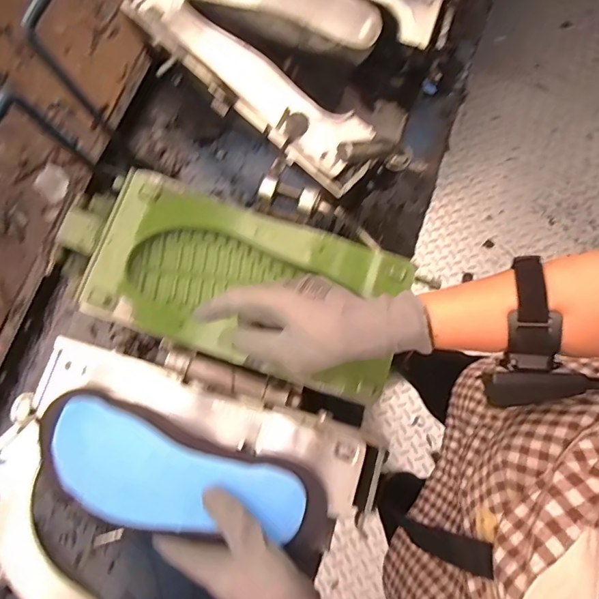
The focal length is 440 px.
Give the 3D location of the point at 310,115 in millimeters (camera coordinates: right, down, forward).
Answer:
(13, -228, 550)

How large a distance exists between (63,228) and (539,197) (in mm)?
1493

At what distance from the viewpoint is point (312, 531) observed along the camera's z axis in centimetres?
60.1

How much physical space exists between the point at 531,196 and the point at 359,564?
4.155 ft

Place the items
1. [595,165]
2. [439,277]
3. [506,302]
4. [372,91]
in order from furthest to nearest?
[595,165] > [439,277] > [372,91] > [506,302]

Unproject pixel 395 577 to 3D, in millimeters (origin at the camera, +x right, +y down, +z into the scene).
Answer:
(120, 349, 556)

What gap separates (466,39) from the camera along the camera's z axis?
2.635ft

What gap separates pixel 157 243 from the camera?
0.512 metres

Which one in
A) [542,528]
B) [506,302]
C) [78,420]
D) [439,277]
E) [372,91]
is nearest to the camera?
[542,528]

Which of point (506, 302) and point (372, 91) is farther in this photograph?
point (372, 91)

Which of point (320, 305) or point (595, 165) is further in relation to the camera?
point (595, 165)

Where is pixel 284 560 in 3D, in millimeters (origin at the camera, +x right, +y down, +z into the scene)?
(-13, 232, 394)

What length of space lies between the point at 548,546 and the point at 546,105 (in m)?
1.714

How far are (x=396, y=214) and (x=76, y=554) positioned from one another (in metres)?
0.653

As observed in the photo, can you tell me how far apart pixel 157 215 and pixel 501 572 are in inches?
17.68

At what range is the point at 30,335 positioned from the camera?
2.048 ft

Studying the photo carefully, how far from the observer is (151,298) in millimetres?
498

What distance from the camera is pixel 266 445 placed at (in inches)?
18.39

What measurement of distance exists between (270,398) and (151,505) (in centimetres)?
15.0

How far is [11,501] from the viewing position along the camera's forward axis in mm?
448

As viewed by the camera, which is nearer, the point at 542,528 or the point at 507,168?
the point at 542,528

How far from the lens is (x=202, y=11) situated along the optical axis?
0.561 meters

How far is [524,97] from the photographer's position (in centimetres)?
155.7
